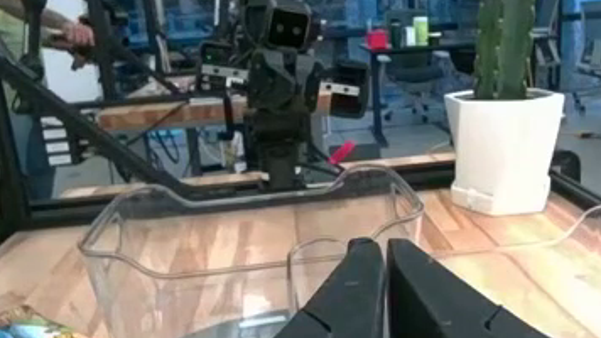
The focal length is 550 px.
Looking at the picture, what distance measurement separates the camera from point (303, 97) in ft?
1.901

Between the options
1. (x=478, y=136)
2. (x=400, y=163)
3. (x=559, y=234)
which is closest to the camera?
(x=559, y=234)

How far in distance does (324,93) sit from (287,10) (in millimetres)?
100

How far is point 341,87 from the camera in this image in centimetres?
62.7

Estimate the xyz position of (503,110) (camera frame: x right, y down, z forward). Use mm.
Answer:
(235, -67, 616)

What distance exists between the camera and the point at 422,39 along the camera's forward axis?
163.32 inches

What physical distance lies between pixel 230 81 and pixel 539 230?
1.265 feet

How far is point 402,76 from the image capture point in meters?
4.502

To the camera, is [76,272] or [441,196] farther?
[441,196]

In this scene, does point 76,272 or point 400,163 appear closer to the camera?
point 76,272

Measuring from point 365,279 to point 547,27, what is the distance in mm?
5348

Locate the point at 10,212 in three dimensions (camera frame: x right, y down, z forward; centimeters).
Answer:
(-38.1, 5.7, 75.4)

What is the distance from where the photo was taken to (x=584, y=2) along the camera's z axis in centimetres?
467.0

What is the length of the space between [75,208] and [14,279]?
0.191 meters

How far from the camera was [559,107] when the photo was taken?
635mm

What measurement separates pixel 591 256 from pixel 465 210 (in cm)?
17.6

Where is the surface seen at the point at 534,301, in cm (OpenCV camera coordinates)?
(20.5, 11.6, 46.6)

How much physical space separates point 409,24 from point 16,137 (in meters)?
3.788

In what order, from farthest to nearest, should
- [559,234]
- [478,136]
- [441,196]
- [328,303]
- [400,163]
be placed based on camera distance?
[400,163] → [441,196] → [478,136] → [559,234] → [328,303]

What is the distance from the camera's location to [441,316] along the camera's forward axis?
0.234 feet

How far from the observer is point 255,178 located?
835 mm

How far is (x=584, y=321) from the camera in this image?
16.81 inches
